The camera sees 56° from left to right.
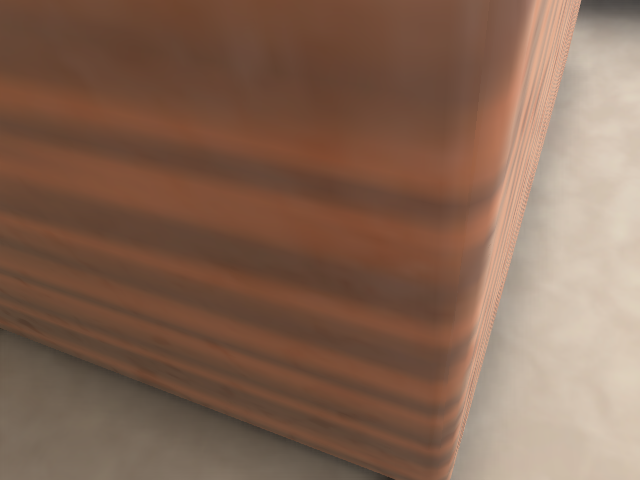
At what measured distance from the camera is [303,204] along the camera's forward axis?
0.666 feet

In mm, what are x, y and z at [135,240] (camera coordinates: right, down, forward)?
(-86, 0, 282)

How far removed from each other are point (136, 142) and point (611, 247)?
0.479 meters

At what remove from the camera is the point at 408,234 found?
193 millimetres

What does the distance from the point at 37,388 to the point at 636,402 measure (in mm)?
507

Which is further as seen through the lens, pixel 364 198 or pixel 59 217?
pixel 59 217

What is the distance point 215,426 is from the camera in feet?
1.651

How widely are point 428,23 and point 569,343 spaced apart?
1.448 ft

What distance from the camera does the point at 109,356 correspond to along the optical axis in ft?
1.606

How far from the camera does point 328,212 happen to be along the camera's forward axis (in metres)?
0.201

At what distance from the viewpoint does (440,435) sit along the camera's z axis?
33.8 cm

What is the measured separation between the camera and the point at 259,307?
11.34 inches

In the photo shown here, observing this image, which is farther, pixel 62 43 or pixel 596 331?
pixel 596 331

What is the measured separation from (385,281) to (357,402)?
0.466ft

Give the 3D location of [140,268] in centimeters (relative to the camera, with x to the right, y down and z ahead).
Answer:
(-9.1, 1.4, 30.8)

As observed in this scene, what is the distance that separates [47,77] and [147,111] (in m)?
0.038

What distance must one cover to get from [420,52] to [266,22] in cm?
3.8

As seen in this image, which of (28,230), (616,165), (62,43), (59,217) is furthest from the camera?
(616,165)

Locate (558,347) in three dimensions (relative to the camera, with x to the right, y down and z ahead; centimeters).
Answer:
(19.9, 9.0, 50.6)

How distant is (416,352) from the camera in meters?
0.260

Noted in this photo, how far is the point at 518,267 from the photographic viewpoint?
55.6cm

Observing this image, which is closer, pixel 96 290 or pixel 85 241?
pixel 85 241

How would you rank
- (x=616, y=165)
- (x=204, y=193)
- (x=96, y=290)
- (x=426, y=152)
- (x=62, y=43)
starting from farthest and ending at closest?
(x=616, y=165), (x=96, y=290), (x=204, y=193), (x=62, y=43), (x=426, y=152)
